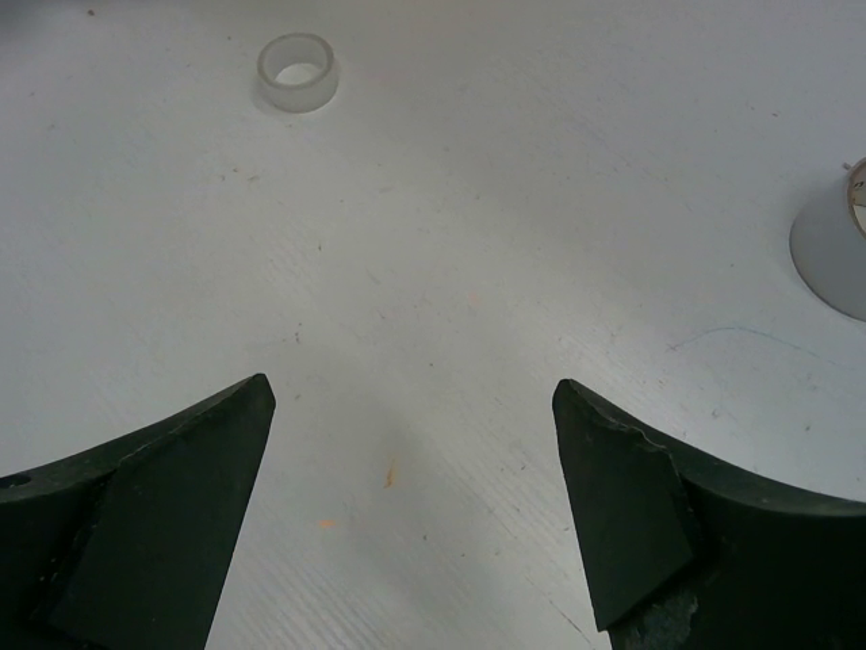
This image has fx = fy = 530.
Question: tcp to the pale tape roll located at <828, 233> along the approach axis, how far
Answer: approximately 140 mm

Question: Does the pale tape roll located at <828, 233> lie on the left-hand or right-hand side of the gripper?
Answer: right

